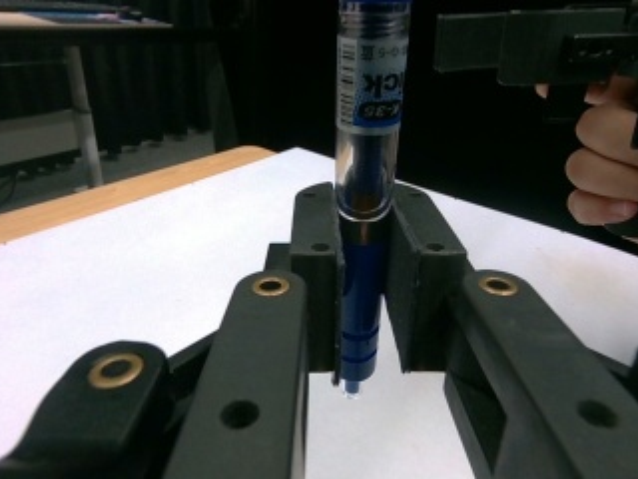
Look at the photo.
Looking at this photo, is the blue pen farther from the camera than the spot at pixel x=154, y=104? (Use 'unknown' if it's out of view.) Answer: No.
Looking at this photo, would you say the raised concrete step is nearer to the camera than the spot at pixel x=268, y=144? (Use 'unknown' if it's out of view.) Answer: unknown
